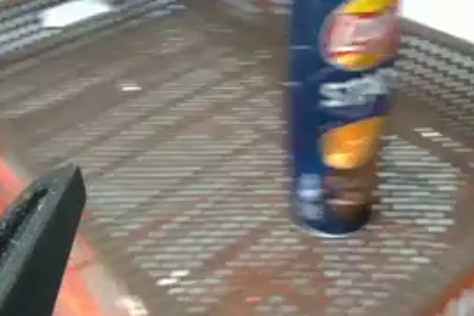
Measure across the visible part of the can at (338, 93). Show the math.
True size ≈ 5.9 cm
Edges: (287, 91), (387, 95)
Size in the image = sqrt((387 - 287)^2 + (95 - 91)^2) = 100 px
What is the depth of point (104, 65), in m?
0.603
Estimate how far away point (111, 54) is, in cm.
61.7
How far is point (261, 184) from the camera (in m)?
0.473
